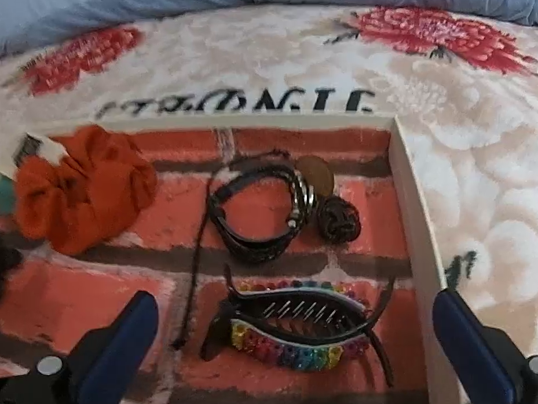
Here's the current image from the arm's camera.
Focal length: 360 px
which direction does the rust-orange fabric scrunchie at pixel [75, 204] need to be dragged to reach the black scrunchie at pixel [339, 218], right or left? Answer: right
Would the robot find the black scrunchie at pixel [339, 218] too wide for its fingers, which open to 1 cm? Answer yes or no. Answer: yes
